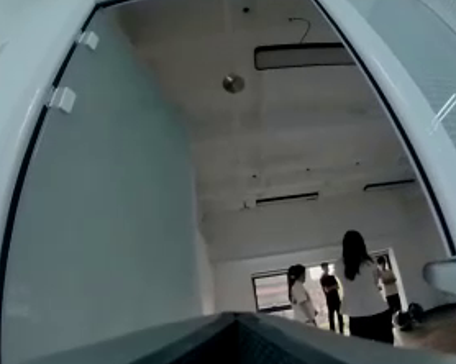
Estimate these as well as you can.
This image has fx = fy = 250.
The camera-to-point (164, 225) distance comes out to 108 centimeters.
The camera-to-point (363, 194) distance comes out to 550 centimeters.
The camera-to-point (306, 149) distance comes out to 427 centimeters.
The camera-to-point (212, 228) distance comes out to 539 centimeters.
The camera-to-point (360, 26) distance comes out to 59 centimeters.
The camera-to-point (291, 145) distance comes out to 409 centimeters.
